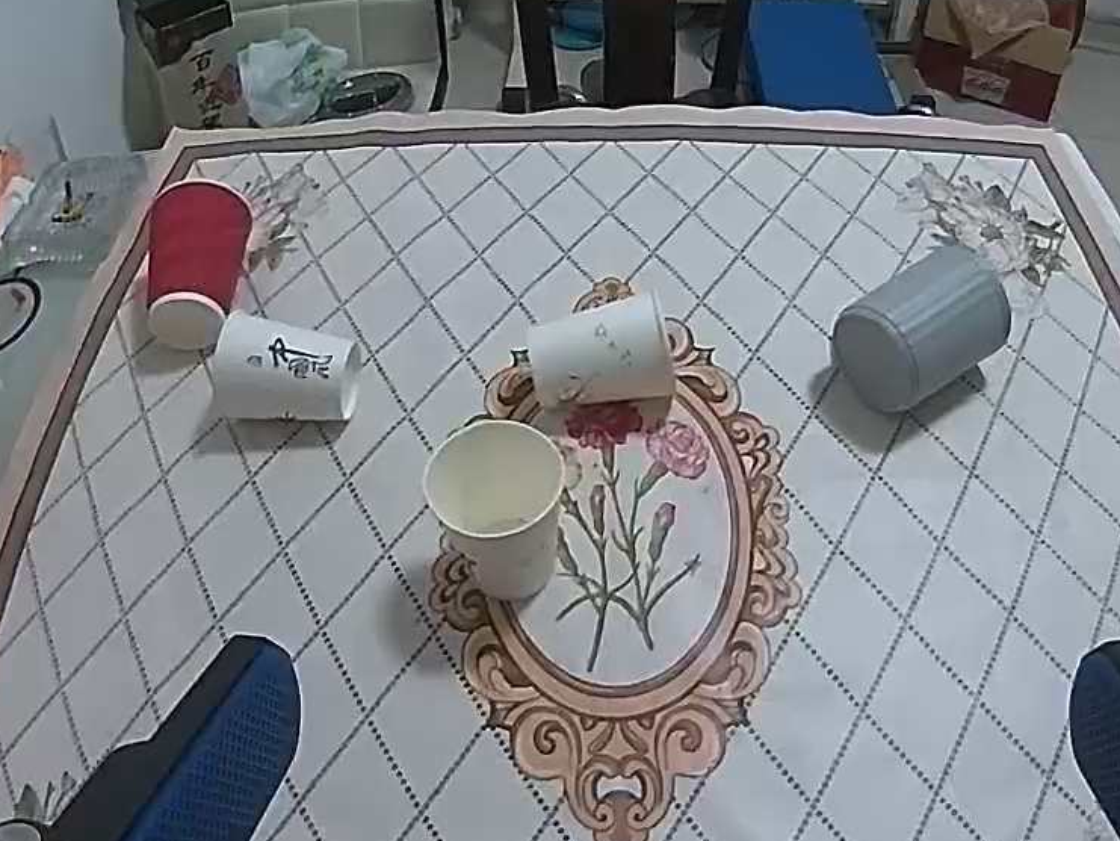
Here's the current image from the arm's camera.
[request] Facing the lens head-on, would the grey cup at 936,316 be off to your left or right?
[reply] left
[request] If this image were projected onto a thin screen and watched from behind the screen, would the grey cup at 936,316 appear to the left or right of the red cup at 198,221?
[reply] left
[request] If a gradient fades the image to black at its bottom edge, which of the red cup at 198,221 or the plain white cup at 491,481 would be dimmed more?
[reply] the plain white cup
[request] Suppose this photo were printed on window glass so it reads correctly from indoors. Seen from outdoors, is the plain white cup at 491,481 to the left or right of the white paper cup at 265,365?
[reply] left
